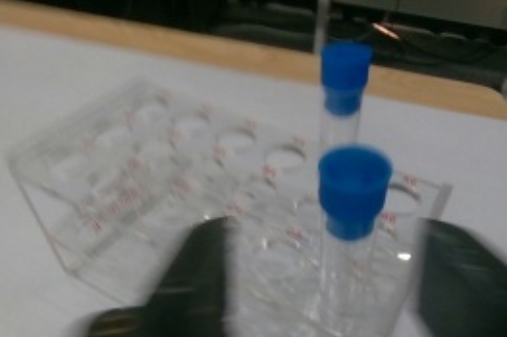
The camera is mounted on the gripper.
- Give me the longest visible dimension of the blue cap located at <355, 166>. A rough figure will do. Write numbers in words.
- two centimetres
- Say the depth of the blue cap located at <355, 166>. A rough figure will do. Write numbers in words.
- nine centimetres
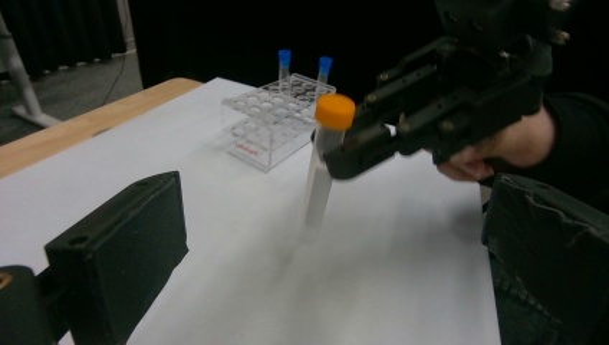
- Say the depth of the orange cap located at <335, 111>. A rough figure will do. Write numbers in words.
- seventeen centimetres
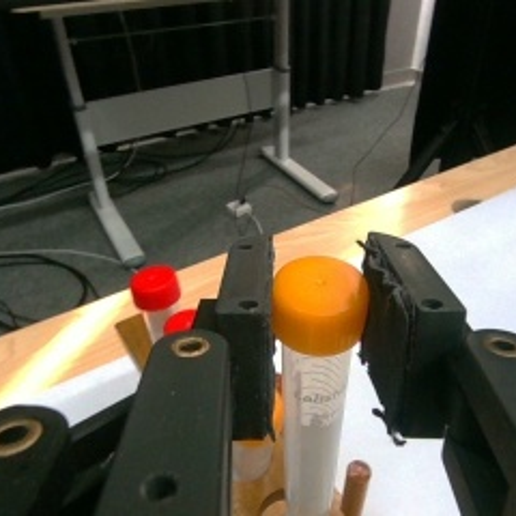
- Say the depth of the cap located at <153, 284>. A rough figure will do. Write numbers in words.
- twenty centimetres
